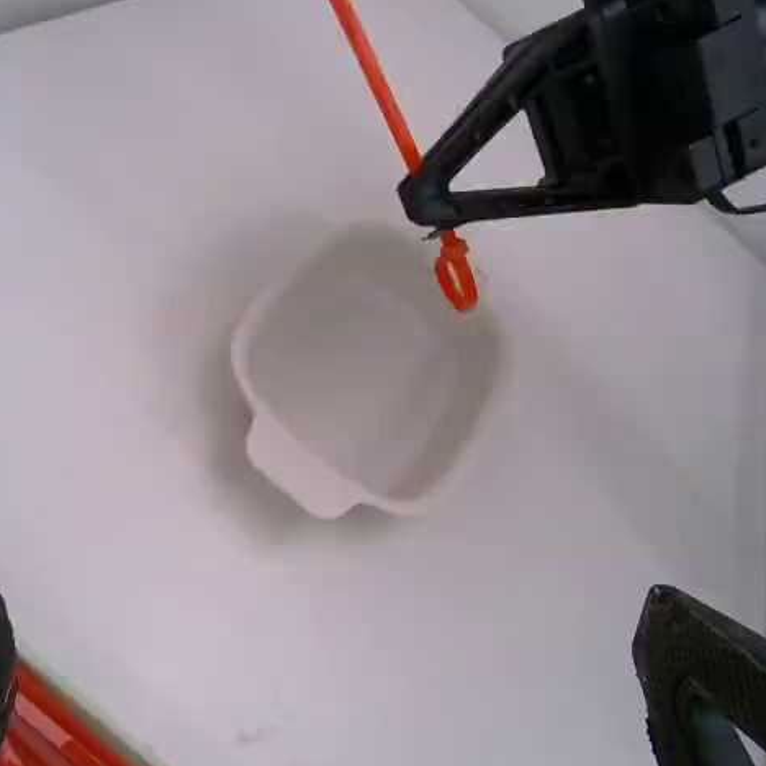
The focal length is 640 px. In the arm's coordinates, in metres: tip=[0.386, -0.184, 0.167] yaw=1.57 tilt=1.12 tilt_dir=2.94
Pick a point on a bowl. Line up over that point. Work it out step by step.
Bowl: at (357, 388)
Where the gripper would land: (126, 760)
Offset right in the picture ≈ 0.104 m
Offset up in the picture ≈ 0.204 m
Picture right, in the arm's axes = (cos(yaw), sin(yaw)) = (cos(1.57), sin(1.57)) = (0.001, 1.000)
Picture up, in the arm's axes = (-sin(yaw), cos(yaw)) = (-1.000, 0.001)
Move = offset right × picture right + offset up × picture up = 0.104 × (0.001, 1.000) + 0.204 × (-1.000, 0.001) = (-0.204, 0.104) m
New position = tip + move = (0.386, -0.184) + (-0.204, 0.104) = (0.182, -0.080) m
Distance to move = √((-0.204)² + 0.104²) = 0.229 m
Lined up already (within 0.02 m)? 0.229 ≥ 0.02, so no
